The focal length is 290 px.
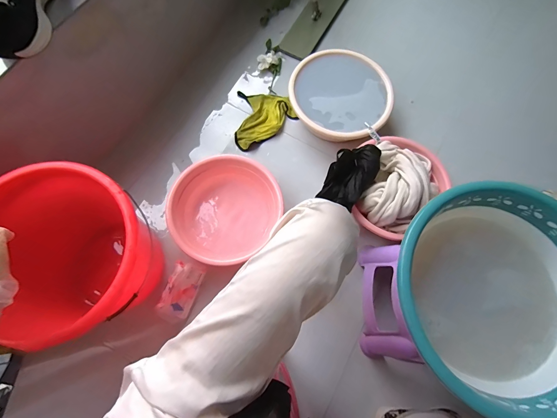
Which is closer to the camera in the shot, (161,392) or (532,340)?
(161,392)

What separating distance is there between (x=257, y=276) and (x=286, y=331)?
87mm

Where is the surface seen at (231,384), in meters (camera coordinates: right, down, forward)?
(-0.060, 0.226, 0.369)

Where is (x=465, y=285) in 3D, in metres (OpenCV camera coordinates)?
(0.362, 0.148, 0.555)

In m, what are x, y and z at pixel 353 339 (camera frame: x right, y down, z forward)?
(0.207, 0.360, 0.792)

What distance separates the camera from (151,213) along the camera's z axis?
87.5cm

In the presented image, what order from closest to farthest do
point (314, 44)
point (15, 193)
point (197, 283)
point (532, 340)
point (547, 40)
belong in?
point (532, 340) → point (15, 193) → point (197, 283) → point (314, 44) → point (547, 40)

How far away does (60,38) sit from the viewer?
80.3cm

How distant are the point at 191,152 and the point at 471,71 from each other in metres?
1.587

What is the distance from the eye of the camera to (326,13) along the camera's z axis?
1.127m

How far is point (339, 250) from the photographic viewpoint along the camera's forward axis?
14.73 inches

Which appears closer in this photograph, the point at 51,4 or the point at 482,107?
the point at 51,4

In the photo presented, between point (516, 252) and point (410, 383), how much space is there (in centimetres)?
43.0

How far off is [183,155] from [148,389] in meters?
1.240

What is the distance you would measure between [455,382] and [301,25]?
3.912ft

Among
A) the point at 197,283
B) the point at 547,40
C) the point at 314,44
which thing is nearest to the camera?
the point at 197,283

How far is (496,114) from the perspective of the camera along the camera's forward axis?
158.4cm

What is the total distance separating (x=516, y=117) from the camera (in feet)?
5.092

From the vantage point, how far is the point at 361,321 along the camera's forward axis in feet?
2.624

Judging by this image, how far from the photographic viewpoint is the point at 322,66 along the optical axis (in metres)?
0.928

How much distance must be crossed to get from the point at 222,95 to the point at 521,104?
1580mm

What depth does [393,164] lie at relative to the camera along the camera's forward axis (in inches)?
32.00

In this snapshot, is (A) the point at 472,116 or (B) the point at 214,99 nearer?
(B) the point at 214,99
